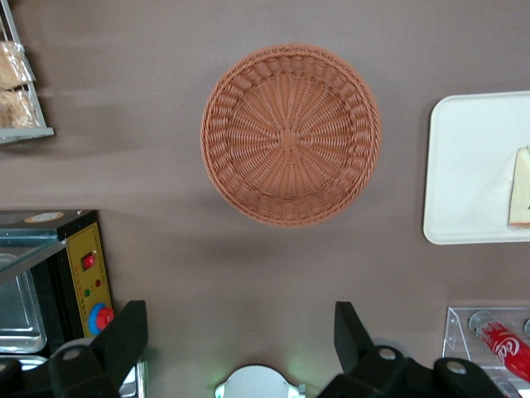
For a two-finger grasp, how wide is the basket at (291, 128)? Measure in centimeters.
28.8 centimeters
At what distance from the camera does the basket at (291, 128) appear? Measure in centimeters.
55.9 centimeters
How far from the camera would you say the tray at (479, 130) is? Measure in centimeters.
55.1 centimeters
